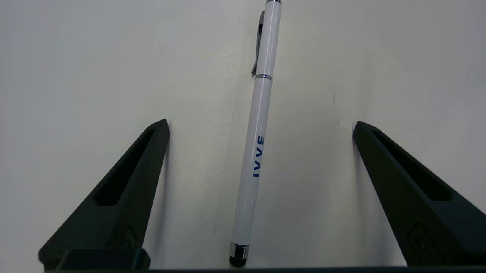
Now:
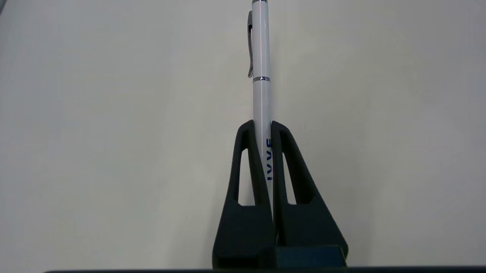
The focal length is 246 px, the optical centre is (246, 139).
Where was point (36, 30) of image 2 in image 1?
out of view
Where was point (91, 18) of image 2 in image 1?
out of view
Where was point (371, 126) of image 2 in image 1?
[421, 94]
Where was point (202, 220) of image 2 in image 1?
[188, 232]
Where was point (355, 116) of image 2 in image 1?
[399, 81]
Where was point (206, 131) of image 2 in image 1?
[192, 102]
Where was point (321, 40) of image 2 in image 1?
out of view
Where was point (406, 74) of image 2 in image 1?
[463, 26]
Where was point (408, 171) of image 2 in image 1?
[472, 155]
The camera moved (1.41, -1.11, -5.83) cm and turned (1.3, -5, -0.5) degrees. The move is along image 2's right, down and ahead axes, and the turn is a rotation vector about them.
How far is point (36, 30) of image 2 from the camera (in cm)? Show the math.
Same point in image 1: out of view, so can't triangulate
Depth by eye ~ 22.0 cm
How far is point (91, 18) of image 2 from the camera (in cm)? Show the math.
Same point in image 1: out of view, so can't triangulate
Depth by eye ~ 21.9 cm
